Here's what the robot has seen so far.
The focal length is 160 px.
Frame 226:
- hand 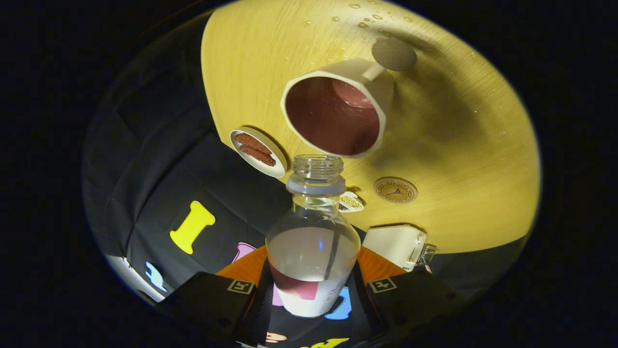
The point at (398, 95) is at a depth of 14.8cm.
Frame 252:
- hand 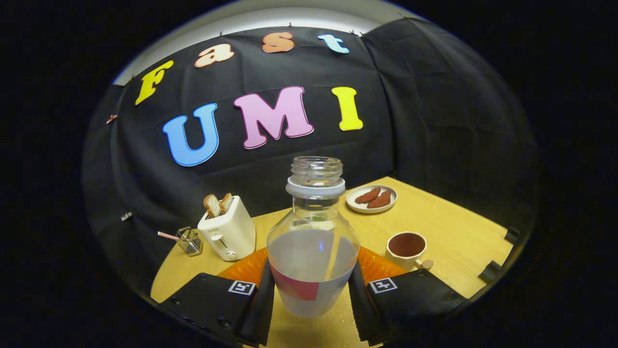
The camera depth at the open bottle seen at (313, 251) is 8.0cm.
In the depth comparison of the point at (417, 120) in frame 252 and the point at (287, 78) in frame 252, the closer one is the point at (287, 78) in frame 252.
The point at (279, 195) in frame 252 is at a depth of 76.6cm.
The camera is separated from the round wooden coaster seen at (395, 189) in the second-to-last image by 30.7cm.
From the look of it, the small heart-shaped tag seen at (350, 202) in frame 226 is 44.0cm from the camera.
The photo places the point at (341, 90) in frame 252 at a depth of 76.1cm.
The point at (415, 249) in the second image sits 23.2cm from the camera.
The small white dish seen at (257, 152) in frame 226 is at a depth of 45.6cm.
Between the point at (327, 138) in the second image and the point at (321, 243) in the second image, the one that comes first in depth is the point at (321, 243) in the second image.
